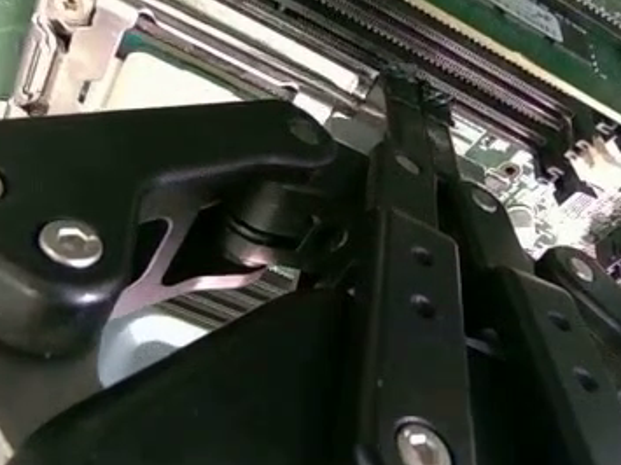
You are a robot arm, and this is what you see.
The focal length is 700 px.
Operator: Compare the depth of pixel (121, 240) and pixel (504, 13). Which is farther?
a: pixel (504, 13) b: pixel (121, 240)
Robot: a: pixel (504, 13)
Operator: What's the straight distance from pixel (504, 13) over to pixel (586, 84)?
a: 2.0 cm b: 3.8 cm
Robot: a: 2.0 cm
Operator: Please report the distance between the lens and pixel (104, 250).
a: 3.6 cm b: 0.8 cm c: 1.7 cm d: 7.5 cm
Robot: d: 7.5 cm
Operator: Which is the far one, pixel (586, 84) or pixel (55, 186)?
a: pixel (586, 84) b: pixel (55, 186)
Robot: a: pixel (586, 84)
Operator: Please report the distance between the lens and pixel (576, 44).
a: 24.7 cm b: 12.9 cm c: 47.4 cm d: 91.0 cm
Robot: b: 12.9 cm
Operator: camera to pixel (383, 378) distance pls
a: 10.4 cm b: 15.4 cm c: 7.0 cm
Robot: c: 7.0 cm
